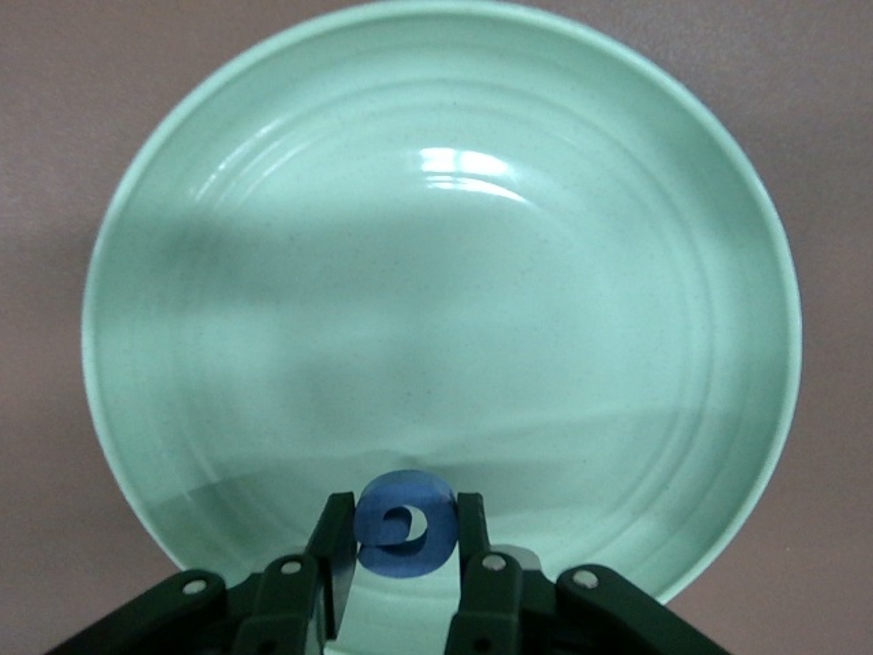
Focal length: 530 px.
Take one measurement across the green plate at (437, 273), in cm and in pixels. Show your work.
Actual size ≈ 18.7 cm
Edges: (88, 278), (799, 312)
Size in pixels = √((799 − 88)² + (312 − 278)²) = 712 px
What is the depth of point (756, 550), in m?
0.188
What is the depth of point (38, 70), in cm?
15.0
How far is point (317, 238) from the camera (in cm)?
15.8
